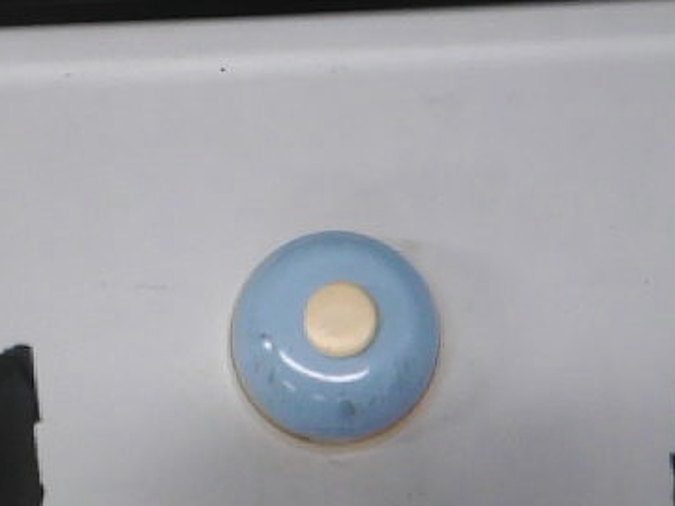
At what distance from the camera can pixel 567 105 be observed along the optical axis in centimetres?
29.3

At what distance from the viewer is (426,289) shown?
9.85 inches

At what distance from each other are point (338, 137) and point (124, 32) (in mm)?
76

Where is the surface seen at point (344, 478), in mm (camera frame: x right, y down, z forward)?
(2, 62, 259)

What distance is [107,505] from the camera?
0.254 m

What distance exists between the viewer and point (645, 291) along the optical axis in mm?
278

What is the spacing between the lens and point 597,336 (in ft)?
0.897

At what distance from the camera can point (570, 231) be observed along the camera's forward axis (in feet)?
0.924

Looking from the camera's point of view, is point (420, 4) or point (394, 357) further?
point (420, 4)

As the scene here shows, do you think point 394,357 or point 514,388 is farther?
point 514,388

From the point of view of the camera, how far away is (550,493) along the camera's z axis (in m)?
0.260

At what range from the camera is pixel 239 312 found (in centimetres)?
24.9

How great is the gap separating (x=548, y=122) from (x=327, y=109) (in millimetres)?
70

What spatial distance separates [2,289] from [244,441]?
8.1 centimetres

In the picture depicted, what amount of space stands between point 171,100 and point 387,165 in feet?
0.230

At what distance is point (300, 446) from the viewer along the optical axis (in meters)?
0.260

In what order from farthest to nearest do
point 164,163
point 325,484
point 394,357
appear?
point 164,163
point 325,484
point 394,357

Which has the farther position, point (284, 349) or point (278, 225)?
point (278, 225)

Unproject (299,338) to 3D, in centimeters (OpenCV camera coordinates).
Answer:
(-1.0, 2.2, 23.6)

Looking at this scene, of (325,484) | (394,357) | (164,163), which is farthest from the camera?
(164,163)

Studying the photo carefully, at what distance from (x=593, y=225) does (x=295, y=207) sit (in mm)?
92

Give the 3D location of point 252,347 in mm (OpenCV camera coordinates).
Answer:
(-22, 24, 240)

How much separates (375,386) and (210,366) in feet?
0.183
